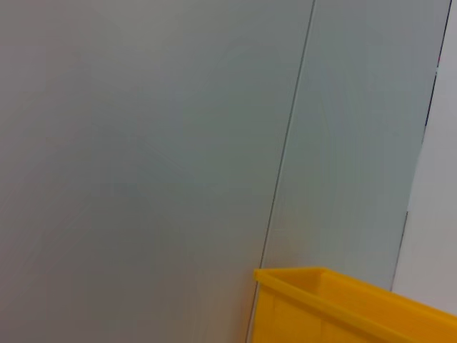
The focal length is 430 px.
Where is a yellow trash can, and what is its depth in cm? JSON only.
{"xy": [335, 307], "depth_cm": 41.6}
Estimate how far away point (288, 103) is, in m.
0.52
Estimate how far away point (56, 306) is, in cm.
35.6
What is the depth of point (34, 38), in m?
0.31
